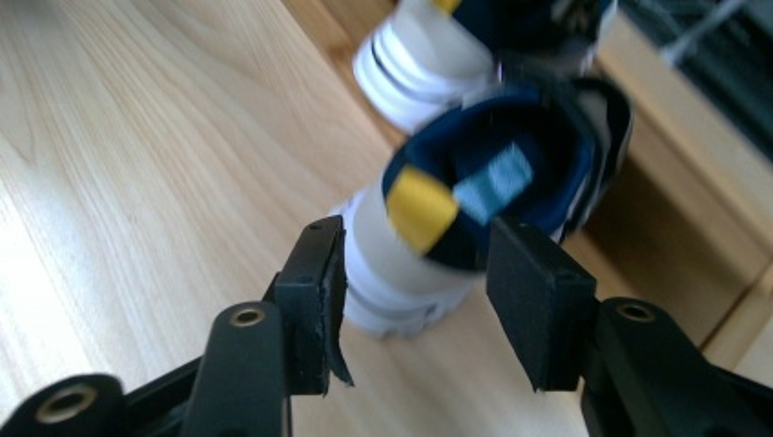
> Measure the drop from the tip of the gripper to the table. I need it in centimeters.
11.5 centimetres.
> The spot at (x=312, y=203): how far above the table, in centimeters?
0.0 centimetres.
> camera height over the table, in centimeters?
21.7 centimetres.
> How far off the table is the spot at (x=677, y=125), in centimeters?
0.0 centimetres.
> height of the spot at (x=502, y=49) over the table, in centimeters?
6.8 centimetres.
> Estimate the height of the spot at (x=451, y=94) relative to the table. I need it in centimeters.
3.7 centimetres.
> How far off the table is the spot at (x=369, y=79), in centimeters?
2.9 centimetres.
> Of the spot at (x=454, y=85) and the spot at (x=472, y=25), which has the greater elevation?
The spot at (x=472, y=25).
